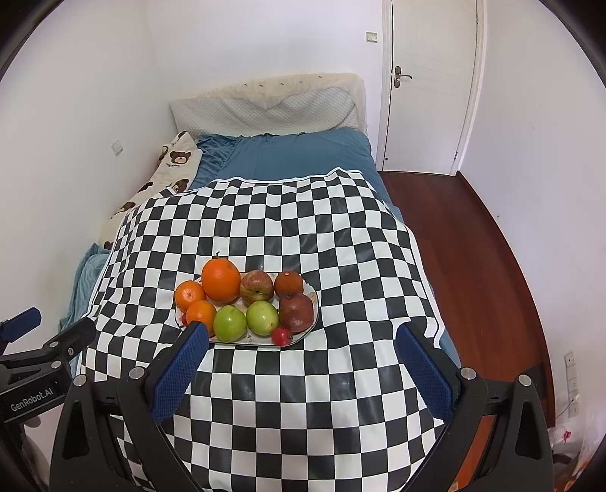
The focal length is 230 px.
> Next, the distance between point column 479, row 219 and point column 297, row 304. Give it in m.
Around 2.015 m
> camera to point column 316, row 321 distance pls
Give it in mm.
Around 390 mm
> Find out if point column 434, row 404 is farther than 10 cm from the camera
No
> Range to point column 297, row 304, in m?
Around 0.367 m
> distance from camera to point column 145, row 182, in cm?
Around 135.2 cm
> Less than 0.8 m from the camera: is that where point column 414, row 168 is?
No
